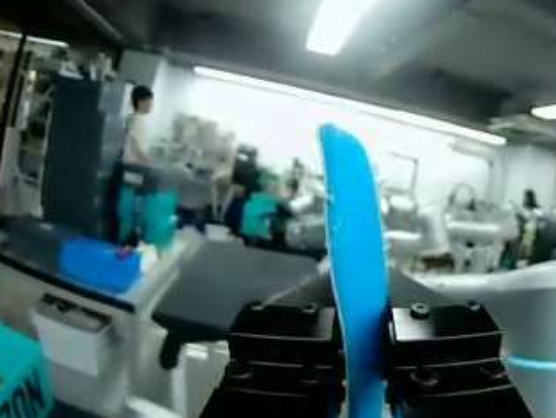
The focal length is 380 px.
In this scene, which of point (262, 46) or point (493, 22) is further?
point (262, 46)

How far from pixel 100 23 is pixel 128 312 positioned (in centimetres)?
459.6

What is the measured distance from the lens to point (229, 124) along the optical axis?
5826 millimetres

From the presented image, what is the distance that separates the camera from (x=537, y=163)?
4.876 metres

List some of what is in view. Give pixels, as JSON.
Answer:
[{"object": "insole", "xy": [356, 232]}]

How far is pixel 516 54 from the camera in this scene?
10.675ft

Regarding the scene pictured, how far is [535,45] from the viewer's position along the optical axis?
9.453 feet

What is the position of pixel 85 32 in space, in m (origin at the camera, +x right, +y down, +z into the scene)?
(-3.183, -2.496, 4.870)

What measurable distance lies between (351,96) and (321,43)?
2.339 meters

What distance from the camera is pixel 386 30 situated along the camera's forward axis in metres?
3.634

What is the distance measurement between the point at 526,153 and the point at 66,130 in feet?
19.564

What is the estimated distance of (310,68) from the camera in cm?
525.0

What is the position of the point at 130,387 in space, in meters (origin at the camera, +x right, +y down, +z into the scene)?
(-0.720, 0.840, 1.512)

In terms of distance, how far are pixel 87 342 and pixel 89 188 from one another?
72.3 cm

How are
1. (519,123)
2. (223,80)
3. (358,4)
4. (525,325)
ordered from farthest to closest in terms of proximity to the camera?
(223,80) > (519,123) > (358,4) > (525,325)

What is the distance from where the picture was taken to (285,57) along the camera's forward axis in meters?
5.272

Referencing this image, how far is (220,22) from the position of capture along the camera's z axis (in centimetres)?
507.3

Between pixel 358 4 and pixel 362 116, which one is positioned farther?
pixel 362 116
